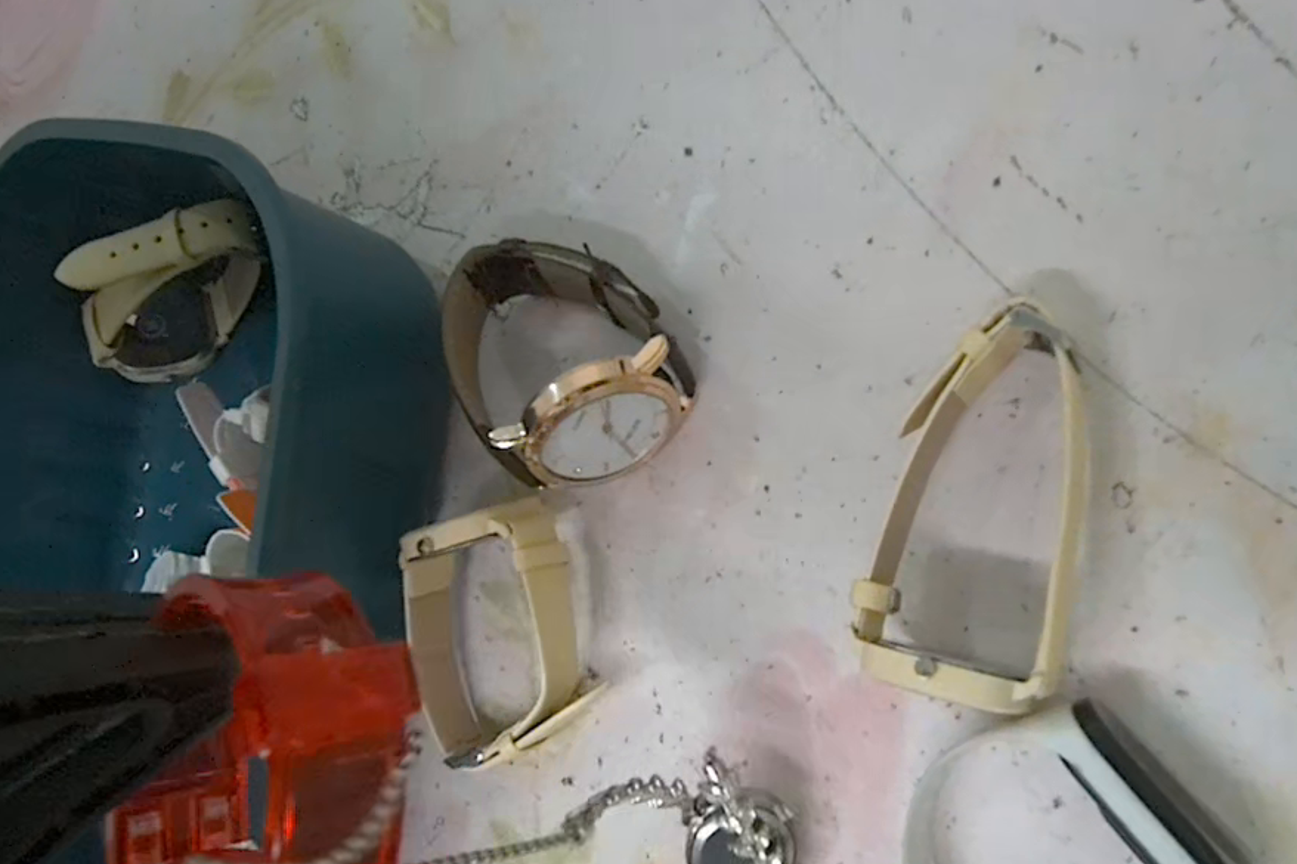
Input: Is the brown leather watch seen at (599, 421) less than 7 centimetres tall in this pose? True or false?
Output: True.
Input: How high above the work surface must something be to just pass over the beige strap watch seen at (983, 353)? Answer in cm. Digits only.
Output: 3.4
